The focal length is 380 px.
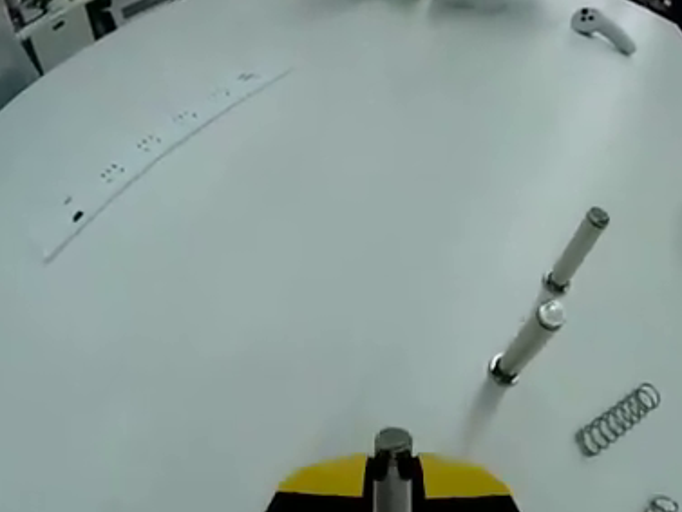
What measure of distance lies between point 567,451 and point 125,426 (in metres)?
0.22

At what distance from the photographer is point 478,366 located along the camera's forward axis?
168 mm

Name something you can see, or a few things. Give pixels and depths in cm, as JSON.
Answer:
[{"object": "pin", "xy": [393, 487], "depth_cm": 11.0}]

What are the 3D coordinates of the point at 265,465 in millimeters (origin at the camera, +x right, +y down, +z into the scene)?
(-36, 90, 147)

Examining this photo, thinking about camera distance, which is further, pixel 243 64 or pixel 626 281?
pixel 243 64

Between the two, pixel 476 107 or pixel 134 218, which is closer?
pixel 134 218

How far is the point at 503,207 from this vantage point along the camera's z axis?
232 millimetres

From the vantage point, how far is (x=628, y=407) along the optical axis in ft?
0.47

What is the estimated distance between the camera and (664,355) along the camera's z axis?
0.16 m

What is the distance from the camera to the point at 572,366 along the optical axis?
162 millimetres

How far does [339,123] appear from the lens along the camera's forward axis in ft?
0.97

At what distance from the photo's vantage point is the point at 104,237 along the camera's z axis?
239 mm

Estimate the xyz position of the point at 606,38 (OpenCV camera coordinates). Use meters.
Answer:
(0.445, -0.399, 0.472)

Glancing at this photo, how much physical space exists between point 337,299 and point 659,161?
0.33 metres

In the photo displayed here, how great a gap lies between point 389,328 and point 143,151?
26.4 cm

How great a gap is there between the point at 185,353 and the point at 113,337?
0.05 m

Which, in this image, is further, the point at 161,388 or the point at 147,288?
the point at 147,288

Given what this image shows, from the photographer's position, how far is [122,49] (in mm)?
524
